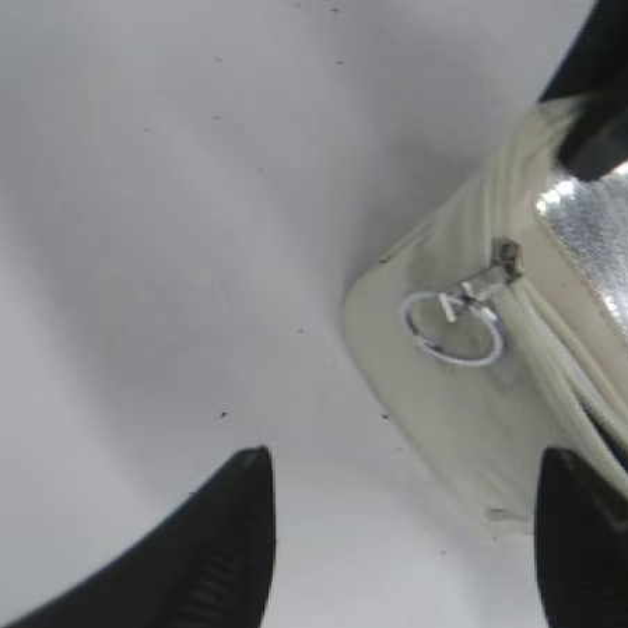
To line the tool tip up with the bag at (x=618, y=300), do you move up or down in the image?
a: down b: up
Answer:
b
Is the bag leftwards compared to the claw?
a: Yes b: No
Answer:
b
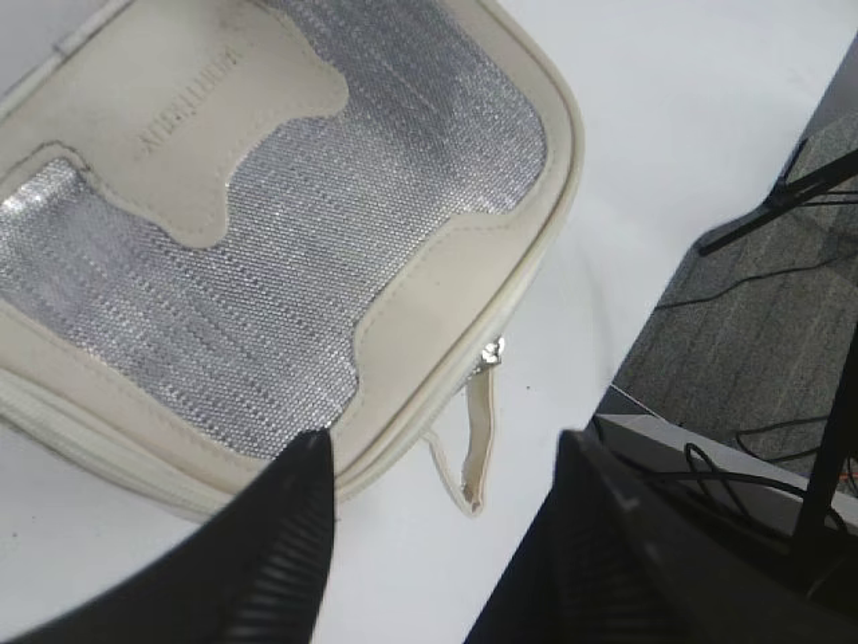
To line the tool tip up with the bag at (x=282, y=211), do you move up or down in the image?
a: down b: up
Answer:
b
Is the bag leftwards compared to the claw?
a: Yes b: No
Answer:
a
